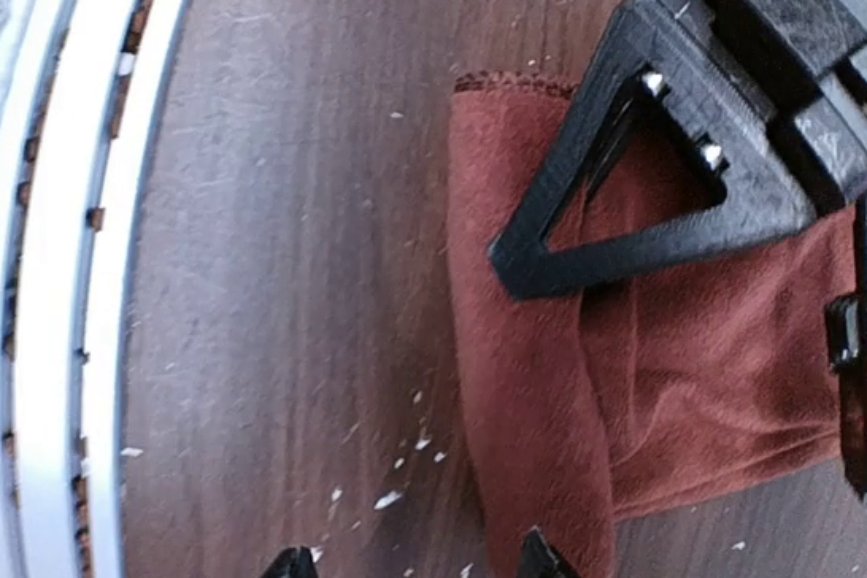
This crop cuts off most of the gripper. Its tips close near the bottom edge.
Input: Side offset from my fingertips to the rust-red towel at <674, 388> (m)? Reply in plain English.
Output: Looks like 0.087 meters right.
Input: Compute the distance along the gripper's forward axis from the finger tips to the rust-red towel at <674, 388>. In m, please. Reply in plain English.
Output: It's 0.075 meters.
